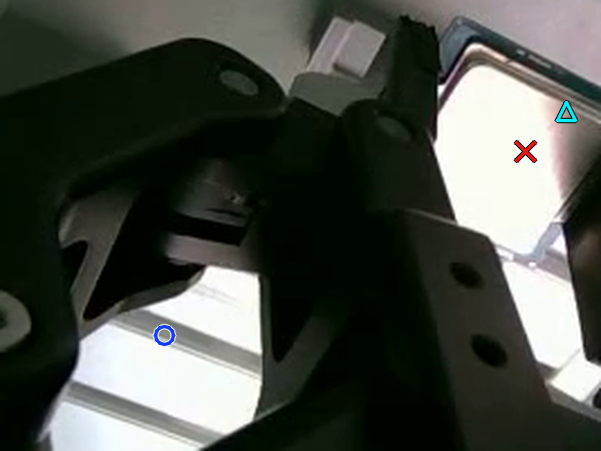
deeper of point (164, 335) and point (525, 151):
point (164, 335)
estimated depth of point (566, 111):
140 millimeters
